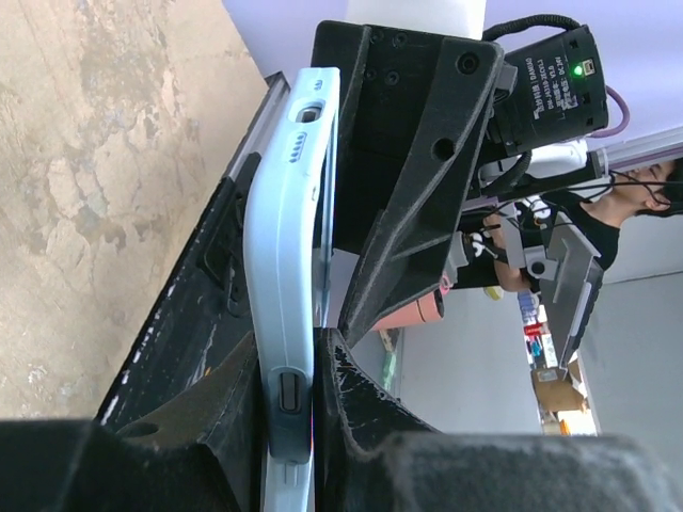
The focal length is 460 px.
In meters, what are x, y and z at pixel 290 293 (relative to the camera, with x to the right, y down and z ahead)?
(-0.009, 0.007, 0.085)

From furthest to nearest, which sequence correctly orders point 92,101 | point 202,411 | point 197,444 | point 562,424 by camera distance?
1. point 562,424
2. point 92,101
3. point 202,411
4. point 197,444

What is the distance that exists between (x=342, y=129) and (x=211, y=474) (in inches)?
5.57

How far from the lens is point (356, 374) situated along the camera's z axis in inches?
4.01

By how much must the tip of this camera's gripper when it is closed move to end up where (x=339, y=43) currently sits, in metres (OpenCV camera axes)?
(0.014, -0.110, 0.033)

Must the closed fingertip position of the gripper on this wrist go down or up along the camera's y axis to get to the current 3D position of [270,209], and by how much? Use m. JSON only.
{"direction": "up", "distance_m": 0.034}

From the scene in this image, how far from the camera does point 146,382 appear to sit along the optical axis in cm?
35.6

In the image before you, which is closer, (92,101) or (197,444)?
(197,444)

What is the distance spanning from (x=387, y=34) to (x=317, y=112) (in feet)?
0.312

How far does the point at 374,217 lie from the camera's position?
0.173 m

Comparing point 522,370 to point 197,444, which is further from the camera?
point 522,370

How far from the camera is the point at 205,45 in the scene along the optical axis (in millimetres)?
540

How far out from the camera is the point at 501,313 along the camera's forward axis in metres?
3.047

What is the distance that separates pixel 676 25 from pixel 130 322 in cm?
71.3

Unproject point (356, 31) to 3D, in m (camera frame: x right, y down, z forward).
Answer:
(0.006, -0.087, 0.178)

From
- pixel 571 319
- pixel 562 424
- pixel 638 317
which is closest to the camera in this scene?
pixel 571 319

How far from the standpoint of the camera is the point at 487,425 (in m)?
2.594

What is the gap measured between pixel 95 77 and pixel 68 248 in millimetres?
155

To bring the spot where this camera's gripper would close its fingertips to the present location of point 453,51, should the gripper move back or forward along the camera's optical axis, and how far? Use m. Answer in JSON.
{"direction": "forward", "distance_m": 0.022}

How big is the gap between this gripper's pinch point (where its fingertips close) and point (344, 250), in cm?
4.0

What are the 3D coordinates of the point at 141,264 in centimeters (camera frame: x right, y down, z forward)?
(-17.0, 0.7, 38.0)

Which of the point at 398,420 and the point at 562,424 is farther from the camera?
the point at 562,424

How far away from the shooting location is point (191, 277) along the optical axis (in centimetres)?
42.9

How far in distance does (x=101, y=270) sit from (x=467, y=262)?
4.254ft

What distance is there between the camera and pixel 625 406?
9.504ft

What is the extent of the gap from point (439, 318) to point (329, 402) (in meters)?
0.684

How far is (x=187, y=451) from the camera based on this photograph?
51 mm
